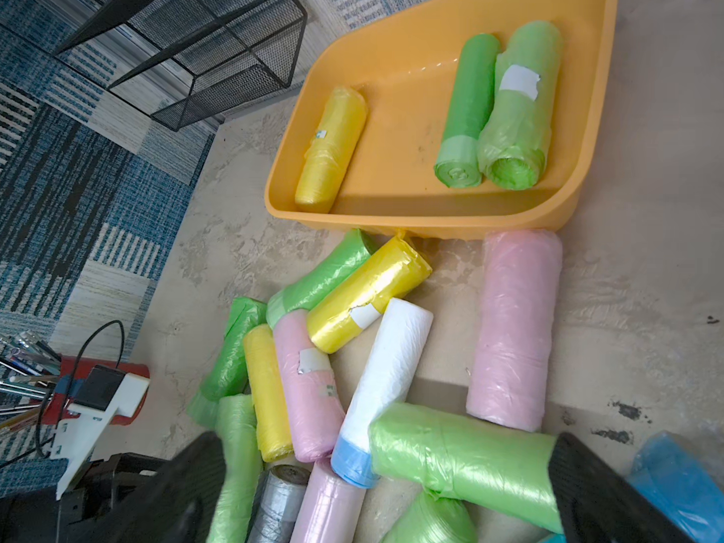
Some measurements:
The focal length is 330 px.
Relative to the camera, is the orange-yellow storage box located at column 404, row 219 nearer than the spot at pixel column 1, row 450? (Y/N)
Y
Relative to the camera, is the spot at pixel column 585, row 170 nearer than the spot at pixel column 153, row 247? (Y/N)
Y
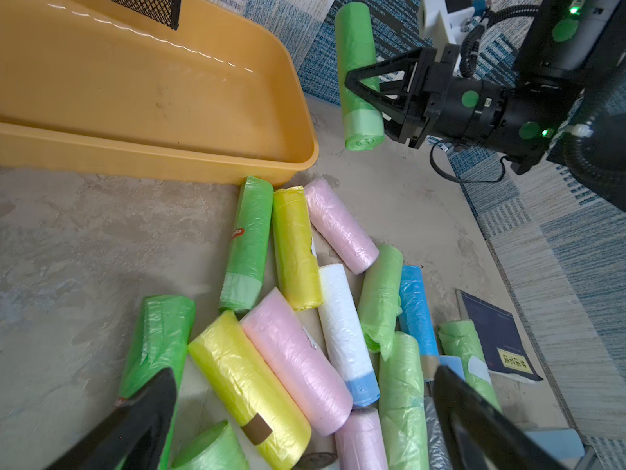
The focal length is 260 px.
Relative to the camera, is the pink roll located at column 292, row 357 nearer than the held roll located at column 355, row 61? (Y/N)
Y
Relative to the camera, is the box located at column 126, row 93 nearer than the spot at pixel column 125, row 216? (Y/N)
N
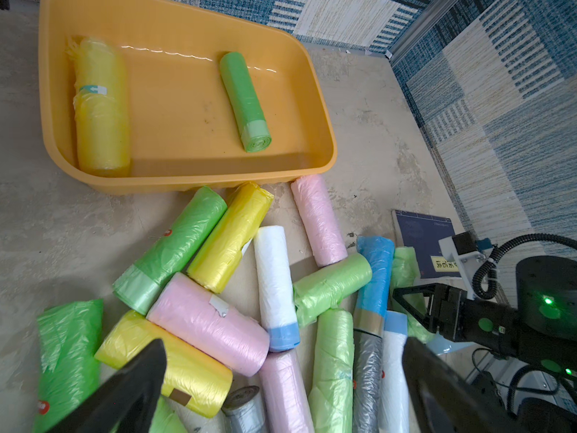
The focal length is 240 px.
Relative to the camera, is the yellow roll located at column 100, row 108 nearer than the green roll located at column 245, row 102? (Y/N)
Y
Relative to the camera, is the spot at pixel column 502, row 350 nearer than the orange-yellow storage box located at column 183, row 183? (Y/N)
N
